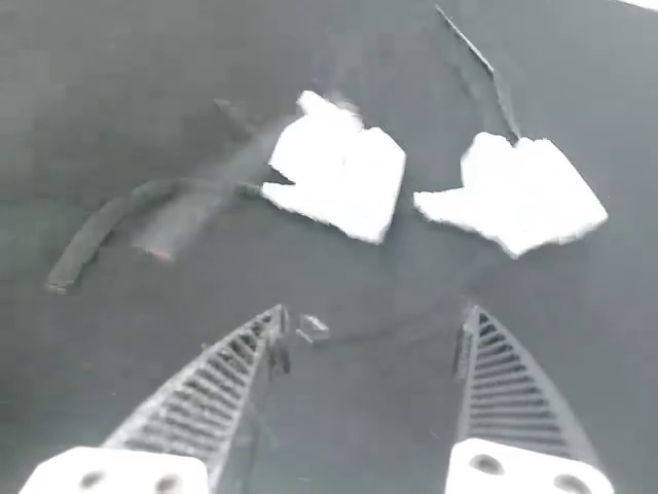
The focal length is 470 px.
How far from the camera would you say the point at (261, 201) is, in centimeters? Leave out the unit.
24
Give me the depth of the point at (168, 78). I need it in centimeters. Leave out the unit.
26
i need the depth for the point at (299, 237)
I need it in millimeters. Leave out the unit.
240
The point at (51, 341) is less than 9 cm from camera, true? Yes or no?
No
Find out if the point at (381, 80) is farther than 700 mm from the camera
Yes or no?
No
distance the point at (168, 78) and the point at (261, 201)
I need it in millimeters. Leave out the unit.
87
